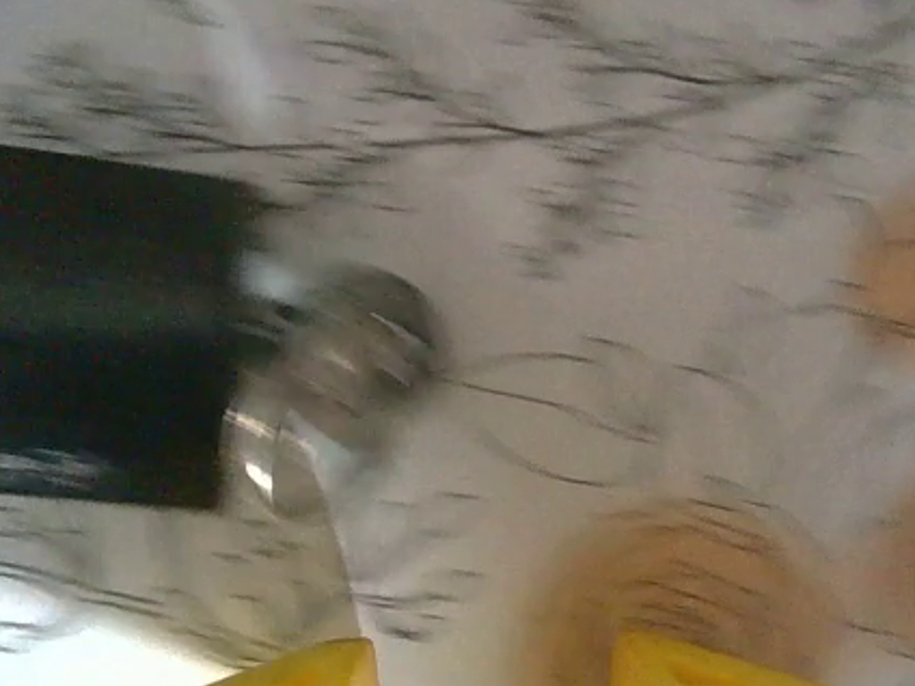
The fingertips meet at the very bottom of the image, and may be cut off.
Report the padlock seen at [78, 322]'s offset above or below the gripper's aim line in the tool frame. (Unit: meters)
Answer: Shift 0.040 meters up.
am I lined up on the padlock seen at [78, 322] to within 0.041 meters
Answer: No.
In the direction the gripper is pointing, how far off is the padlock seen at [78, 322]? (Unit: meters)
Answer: 0.007 meters or so.
